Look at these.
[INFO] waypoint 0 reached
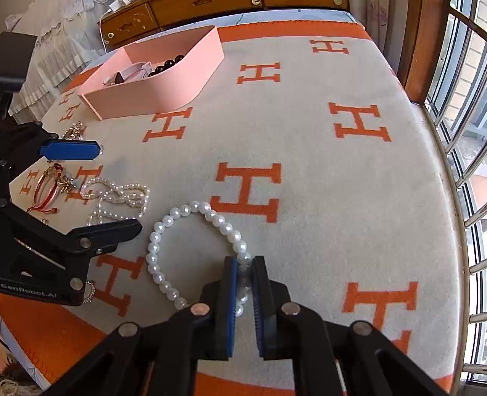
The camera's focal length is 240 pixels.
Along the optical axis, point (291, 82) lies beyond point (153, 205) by 4.1 cm.
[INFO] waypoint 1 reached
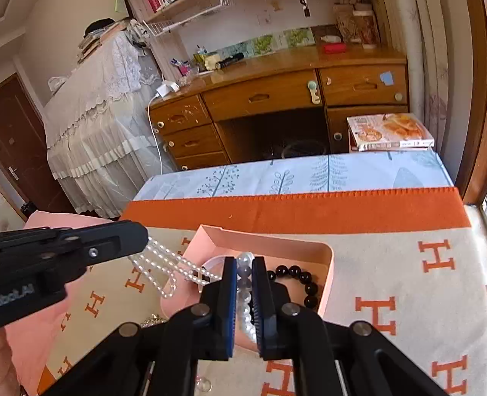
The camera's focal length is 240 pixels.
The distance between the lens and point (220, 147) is 110.7 cm.
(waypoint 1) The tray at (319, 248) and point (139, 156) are 118.1 cm apart.
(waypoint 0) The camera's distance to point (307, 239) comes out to 13.0 cm.
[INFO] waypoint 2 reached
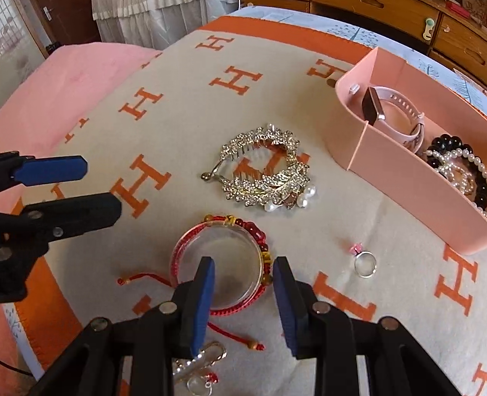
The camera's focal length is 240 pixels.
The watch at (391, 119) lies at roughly 17.9 cm from the camera.
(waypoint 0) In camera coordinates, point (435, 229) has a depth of 11.2 cm.
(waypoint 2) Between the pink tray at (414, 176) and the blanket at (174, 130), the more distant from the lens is the blanket.
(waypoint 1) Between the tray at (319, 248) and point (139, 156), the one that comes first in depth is the tray at (319, 248).
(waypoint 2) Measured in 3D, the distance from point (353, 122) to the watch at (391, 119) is 9.4 cm.
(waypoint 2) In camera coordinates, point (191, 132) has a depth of 19.7 cm.
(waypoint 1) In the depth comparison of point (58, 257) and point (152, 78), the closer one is point (58, 257).
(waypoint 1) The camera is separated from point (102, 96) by 109.2 cm.
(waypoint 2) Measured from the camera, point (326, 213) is 14.8 cm away.
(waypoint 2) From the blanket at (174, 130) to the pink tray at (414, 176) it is 19.5 cm.
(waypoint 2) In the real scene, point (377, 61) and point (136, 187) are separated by 25.9 cm, point to point.
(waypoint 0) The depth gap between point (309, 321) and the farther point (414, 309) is 2.4 cm.
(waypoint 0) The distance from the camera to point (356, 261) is 11.7 cm.
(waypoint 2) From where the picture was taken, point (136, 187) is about 17.6 cm away.
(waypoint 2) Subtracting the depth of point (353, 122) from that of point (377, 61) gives 5.3 cm.
